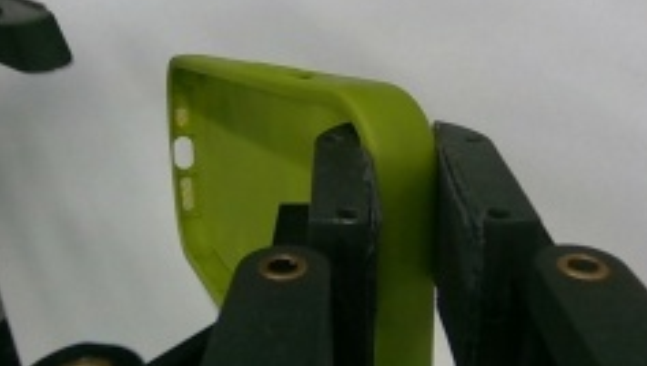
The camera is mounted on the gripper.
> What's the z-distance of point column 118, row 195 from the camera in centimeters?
30.1 cm
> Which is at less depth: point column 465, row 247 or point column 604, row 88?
point column 465, row 247
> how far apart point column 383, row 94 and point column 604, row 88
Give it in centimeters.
18.5 cm
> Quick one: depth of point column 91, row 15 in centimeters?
38.5 cm
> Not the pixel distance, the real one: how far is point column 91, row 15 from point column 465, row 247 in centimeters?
36.8 cm
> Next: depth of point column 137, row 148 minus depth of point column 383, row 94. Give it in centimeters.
21.3 cm
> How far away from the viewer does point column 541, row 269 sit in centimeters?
7.0 cm
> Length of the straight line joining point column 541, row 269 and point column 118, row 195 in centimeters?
26.4 cm
